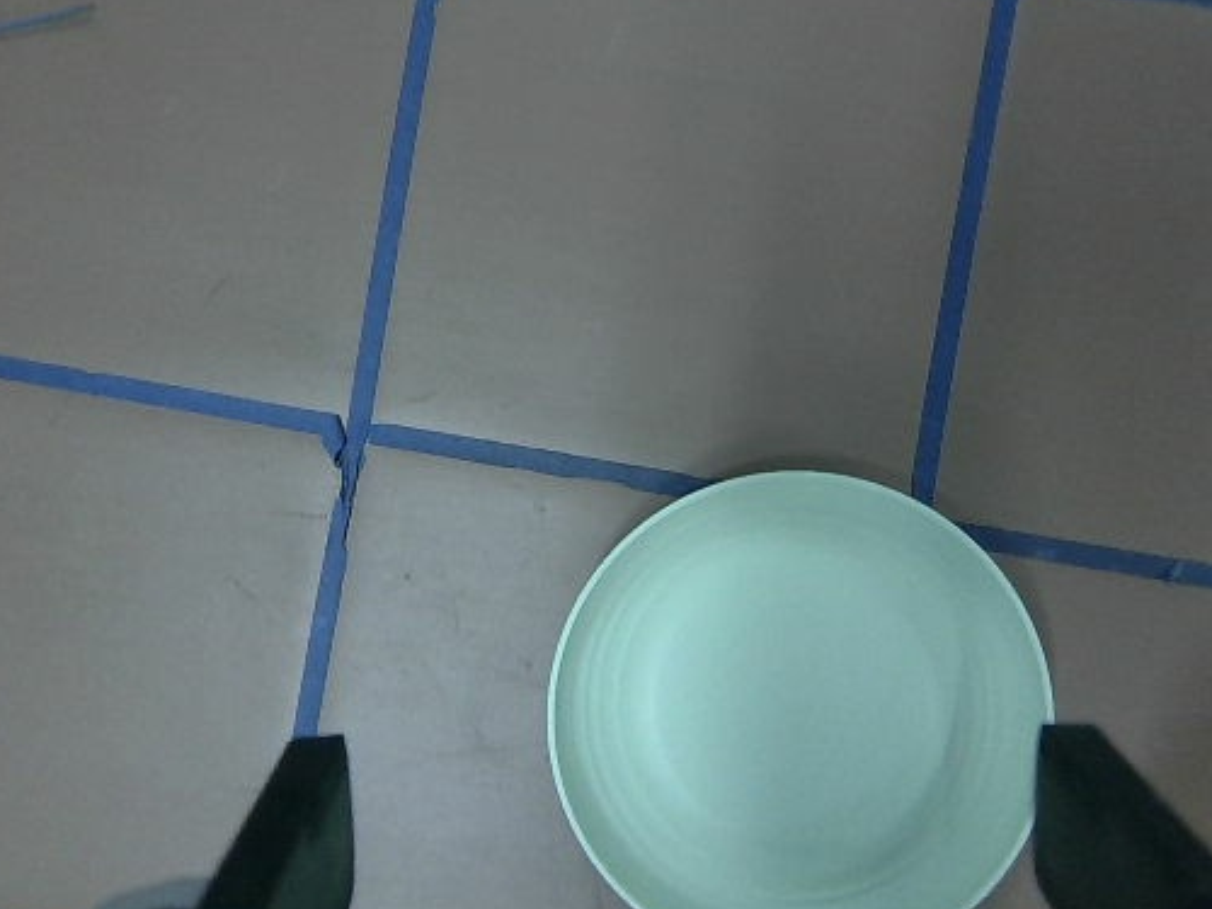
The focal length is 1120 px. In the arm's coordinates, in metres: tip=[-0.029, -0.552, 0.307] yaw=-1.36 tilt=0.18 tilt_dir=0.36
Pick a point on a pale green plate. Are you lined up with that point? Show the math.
Pale green plate: pixel (798, 689)
Where the gripper would land: (657, 551)
Offset right in the image ~ 0.058 m
Offset up in the image ~ -0.059 m
Image right, in the arm's axes = (cos(yaw), sin(yaw)) = (cos(-1.36), sin(-1.36)) = (0.209, -0.978)
Image up, in the arm's axes = (-sin(yaw), cos(yaw)) = (0.978, 0.209)
Move = offset right * image right + offset up * image up = 0.058 * (0.209, -0.978) + (-0.059) * (0.978, 0.209) = (-0.046, -0.069) m
Goal = tip + move = (-0.029, -0.552) + (-0.046, -0.069) = (-0.075, -0.621) m
Length of the move = sqrt((-0.046)**2 + (-0.069)**2) = 0.083 m
Lined up (within 0.02 m)? 0.083 >= 0.02, so no
